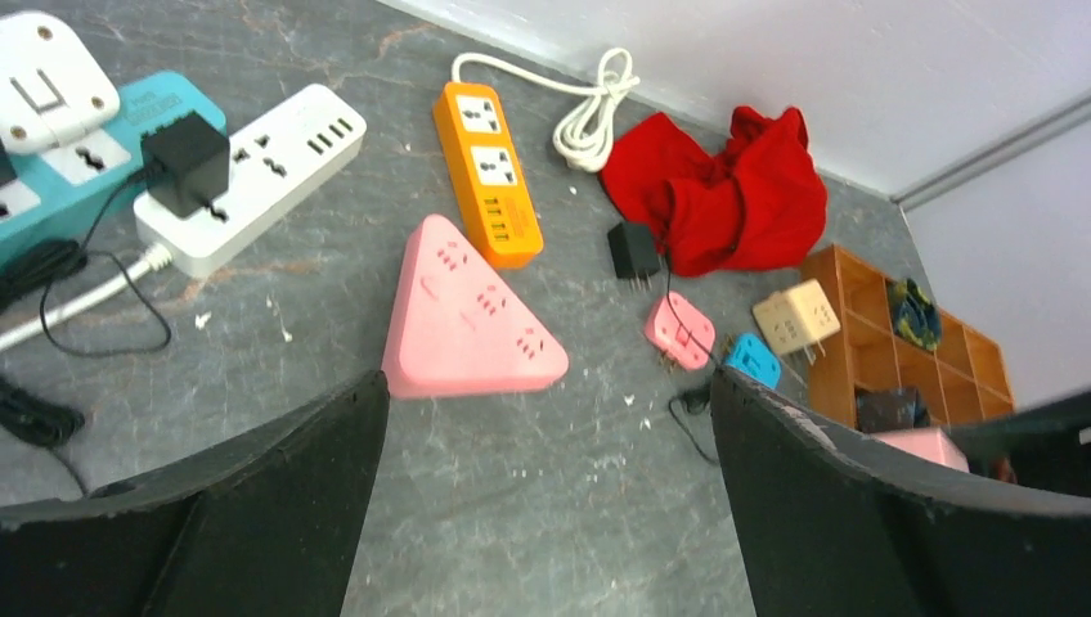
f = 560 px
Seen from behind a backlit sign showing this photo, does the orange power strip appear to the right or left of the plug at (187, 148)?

left

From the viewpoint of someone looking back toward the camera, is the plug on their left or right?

right

